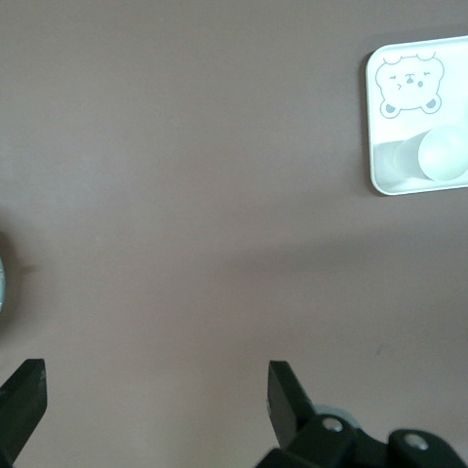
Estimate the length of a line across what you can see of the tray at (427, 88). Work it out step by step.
True span ≈ 22.2 cm
Opposite edges: (426, 41), (433, 190)
Span in the image = sqrt((433 - 426)^2 + (190 - 41)^2) = 149 px
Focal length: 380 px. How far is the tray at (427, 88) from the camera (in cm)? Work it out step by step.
Distance = focal length * true span / span in the image = 380 * 22.2 / 149 = 56.6 cm
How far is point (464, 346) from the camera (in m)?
0.626
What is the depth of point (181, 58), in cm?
56.7
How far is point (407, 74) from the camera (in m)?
0.566
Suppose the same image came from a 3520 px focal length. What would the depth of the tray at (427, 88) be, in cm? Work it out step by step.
Distance = focal length * true span / span in the image = 3520 * 22.2 / 149 = 524.5 cm
